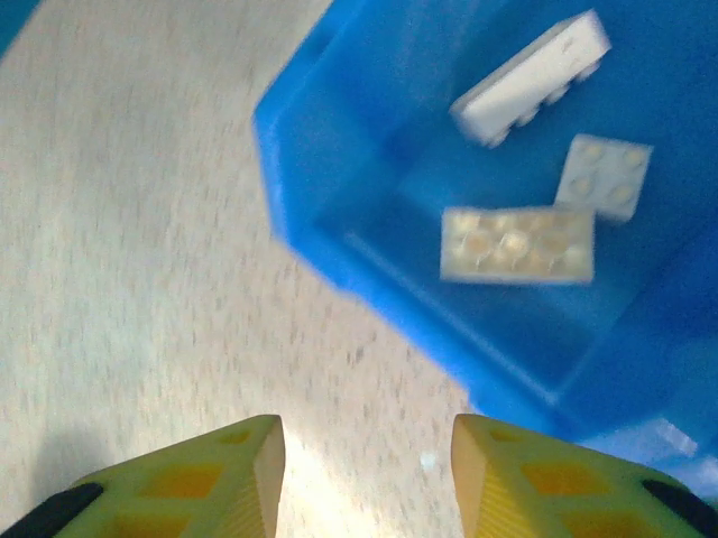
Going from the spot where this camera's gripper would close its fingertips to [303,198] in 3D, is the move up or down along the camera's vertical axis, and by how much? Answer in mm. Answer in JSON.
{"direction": "up", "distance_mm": 65}

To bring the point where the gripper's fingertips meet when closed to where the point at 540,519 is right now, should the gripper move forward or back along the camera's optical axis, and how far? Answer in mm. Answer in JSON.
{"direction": "back", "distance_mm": 39}

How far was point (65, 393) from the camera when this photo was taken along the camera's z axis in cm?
29.8

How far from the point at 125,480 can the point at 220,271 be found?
0.710ft

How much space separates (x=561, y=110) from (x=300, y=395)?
20.3 centimetres

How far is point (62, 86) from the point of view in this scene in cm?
33.9

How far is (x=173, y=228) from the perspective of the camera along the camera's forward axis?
0.29 meters

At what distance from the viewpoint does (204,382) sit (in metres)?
0.27

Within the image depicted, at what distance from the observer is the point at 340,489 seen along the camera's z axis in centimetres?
23.1

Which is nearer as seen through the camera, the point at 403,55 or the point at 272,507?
the point at 272,507

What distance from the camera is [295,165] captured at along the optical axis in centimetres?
16.0

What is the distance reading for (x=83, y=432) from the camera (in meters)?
0.29

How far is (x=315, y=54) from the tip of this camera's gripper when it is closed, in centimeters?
11.5

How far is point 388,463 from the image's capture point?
225 millimetres

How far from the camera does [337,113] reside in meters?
0.16

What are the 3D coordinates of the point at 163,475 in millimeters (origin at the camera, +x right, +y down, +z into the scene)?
(-31, 32, 69)

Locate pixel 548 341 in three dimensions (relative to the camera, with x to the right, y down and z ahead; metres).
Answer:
(0.088, 0.032, 0.206)

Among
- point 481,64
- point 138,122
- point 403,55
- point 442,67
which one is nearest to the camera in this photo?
point 403,55

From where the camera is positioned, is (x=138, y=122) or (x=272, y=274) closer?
(x=272, y=274)

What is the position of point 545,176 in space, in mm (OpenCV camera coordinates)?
(92, -48, 216)

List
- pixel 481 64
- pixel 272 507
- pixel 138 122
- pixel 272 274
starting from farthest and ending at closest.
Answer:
1. pixel 138 122
2. pixel 272 274
3. pixel 481 64
4. pixel 272 507

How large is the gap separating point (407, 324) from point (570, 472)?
0.11m

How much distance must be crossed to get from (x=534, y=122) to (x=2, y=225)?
0.39 meters

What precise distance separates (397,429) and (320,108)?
0.16 meters

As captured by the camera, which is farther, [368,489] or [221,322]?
[221,322]

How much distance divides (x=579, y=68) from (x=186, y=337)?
25.6cm

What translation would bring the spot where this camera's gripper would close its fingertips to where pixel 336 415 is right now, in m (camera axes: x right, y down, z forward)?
(-0.015, 0.042, 0.144)
